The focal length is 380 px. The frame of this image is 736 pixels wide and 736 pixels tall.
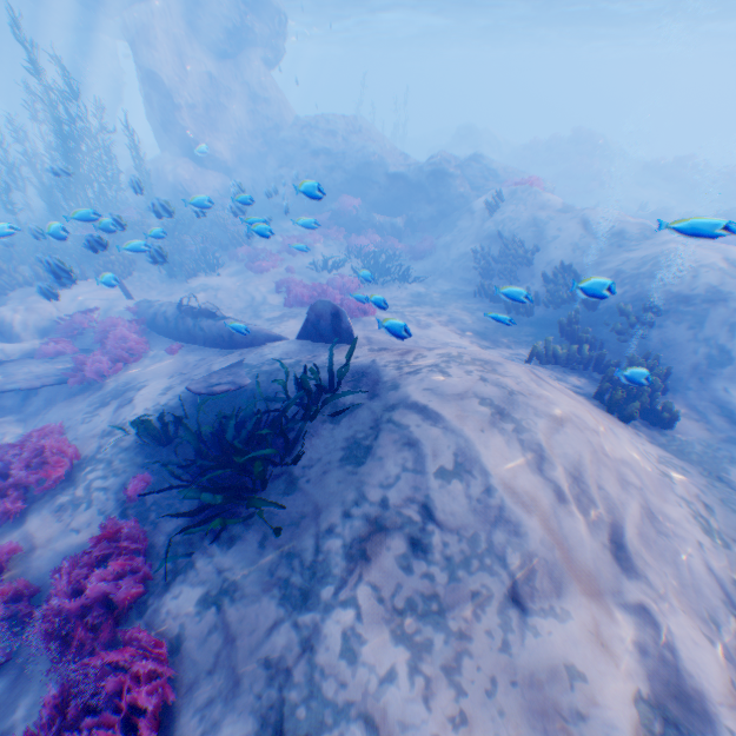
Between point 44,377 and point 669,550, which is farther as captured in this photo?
point 44,377

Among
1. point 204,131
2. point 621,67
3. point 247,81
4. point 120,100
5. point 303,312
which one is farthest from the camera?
point 621,67

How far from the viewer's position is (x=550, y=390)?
206 inches

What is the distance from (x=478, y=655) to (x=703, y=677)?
6.93 ft

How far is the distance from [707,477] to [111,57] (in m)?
45.1

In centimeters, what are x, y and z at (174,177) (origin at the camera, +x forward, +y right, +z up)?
(2097, -1072, 1061)

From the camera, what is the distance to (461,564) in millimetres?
3444

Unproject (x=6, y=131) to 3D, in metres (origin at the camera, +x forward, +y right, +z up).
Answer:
(33.91, -32.39, 21.23)

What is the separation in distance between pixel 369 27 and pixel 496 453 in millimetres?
52161

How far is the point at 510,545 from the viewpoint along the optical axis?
350cm

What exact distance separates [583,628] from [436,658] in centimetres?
133

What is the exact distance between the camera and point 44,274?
13.7 metres

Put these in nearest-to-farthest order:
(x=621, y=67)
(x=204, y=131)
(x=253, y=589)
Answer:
(x=253, y=589) → (x=204, y=131) → (x=621, y=67)

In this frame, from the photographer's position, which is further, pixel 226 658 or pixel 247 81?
pixel 247 81

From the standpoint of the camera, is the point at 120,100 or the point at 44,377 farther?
the point at 120,100

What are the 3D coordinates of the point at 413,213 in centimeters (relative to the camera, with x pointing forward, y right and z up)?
(1960, 240, 804)

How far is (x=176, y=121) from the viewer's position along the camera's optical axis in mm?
20654

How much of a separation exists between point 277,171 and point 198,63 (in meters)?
7.46

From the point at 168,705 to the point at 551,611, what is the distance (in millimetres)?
3430

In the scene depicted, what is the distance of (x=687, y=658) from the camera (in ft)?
11.0

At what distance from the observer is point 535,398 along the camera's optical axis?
16.0 feet

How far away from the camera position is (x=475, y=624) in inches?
124

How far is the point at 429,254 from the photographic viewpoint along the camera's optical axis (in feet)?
58.8
